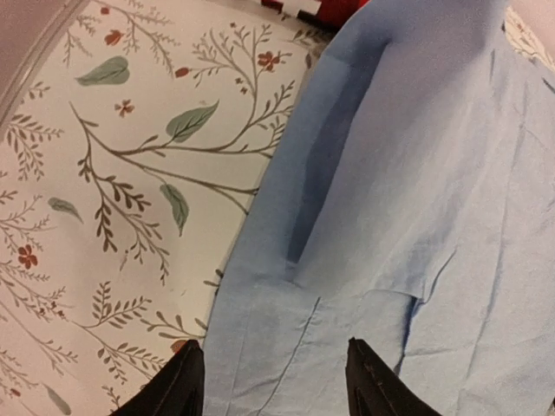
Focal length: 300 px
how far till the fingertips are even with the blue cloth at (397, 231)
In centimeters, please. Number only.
5.1
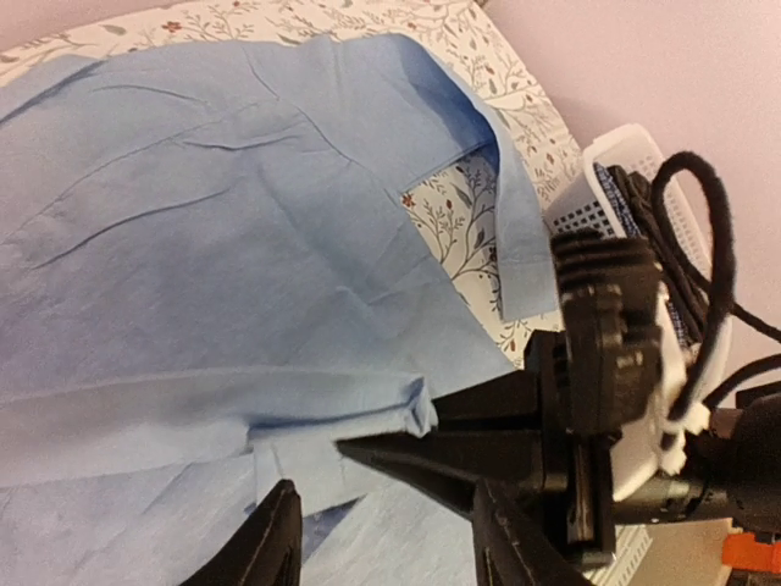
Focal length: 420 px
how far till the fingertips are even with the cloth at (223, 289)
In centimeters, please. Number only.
18.8
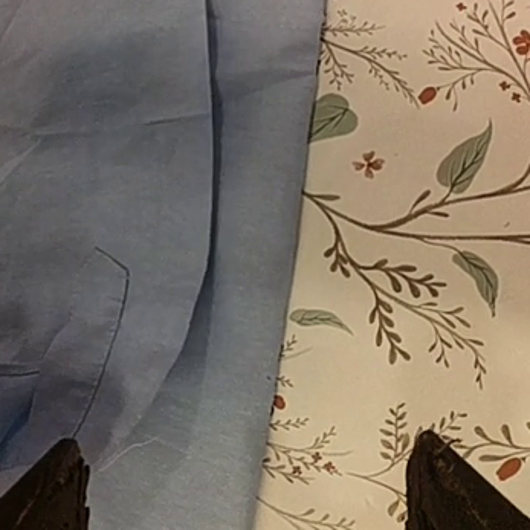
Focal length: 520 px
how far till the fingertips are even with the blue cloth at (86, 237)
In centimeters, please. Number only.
13.3
